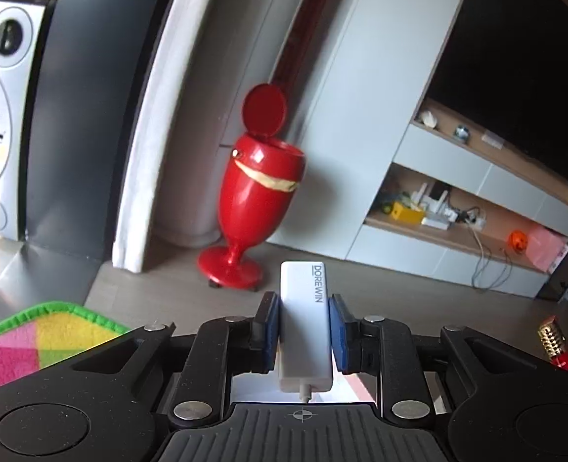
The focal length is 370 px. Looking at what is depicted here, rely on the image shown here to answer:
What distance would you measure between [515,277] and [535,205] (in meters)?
0.546

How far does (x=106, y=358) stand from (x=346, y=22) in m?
1.531

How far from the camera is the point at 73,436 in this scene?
1.98 inches

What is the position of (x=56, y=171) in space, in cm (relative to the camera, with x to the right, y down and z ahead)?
(-72.7, -17.8, 101.2)

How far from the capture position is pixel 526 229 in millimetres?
2339

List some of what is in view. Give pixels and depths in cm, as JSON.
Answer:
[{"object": "red lidded bin", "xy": [258, 194], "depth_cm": 115.6}, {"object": "white DOREWIN adapter", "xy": [304, 327], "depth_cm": 13.4}, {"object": "TV", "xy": [528, 85], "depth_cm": 155.3}]

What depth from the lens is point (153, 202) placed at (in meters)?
1.119

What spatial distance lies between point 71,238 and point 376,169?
129.9 centimetres

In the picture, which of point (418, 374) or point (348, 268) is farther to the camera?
point (348, 268)

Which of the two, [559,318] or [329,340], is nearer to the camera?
[329,340]

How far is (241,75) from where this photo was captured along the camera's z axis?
1.197 meters

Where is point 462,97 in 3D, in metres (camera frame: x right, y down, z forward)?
(0.863, -0.639, 1.562)

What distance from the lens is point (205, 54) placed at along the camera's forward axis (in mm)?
1122

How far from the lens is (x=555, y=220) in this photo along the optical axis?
2.011m

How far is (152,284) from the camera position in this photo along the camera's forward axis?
1228 millimetres

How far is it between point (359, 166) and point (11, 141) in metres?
1.397

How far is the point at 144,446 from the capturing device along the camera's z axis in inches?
2.02

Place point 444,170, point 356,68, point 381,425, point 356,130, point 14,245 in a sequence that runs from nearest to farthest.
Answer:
point 381,425, point 14,245, point 356,68, point 356,130, point 444,170
